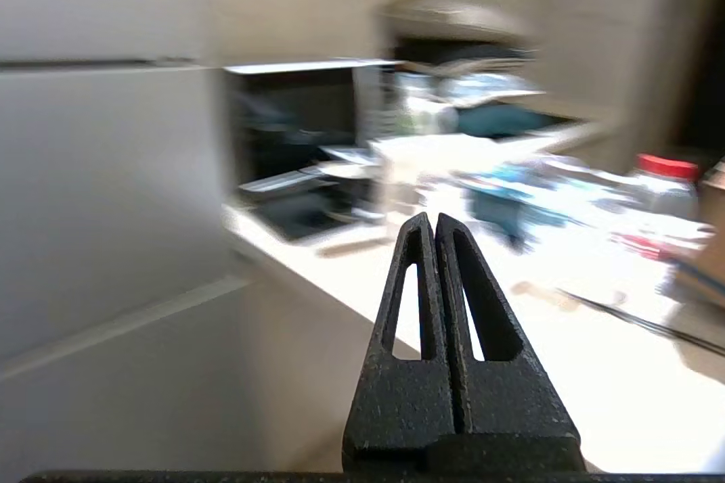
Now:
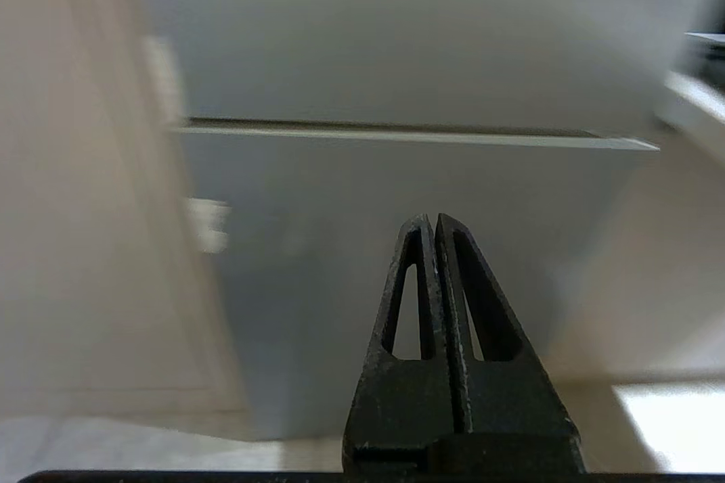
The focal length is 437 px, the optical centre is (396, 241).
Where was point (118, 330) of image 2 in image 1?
out of view
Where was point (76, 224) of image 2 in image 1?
out of view
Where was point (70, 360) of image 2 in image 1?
out of view
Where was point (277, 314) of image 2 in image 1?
out of view
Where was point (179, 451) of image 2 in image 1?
out of view
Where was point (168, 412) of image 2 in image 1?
out of view
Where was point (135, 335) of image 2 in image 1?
out of view
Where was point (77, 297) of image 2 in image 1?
out of view
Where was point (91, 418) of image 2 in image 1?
out of view
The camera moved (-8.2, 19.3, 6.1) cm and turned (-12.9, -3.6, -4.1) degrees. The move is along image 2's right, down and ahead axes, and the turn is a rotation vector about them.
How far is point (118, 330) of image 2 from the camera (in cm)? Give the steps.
Same point in image 1: out of view, so can't triangulate
Estimated depth ~ 82.3 cm
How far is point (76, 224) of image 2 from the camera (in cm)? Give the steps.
Same point in image 1: out of view, so can't triangulate
Estimated depth ~ 67.8 cm
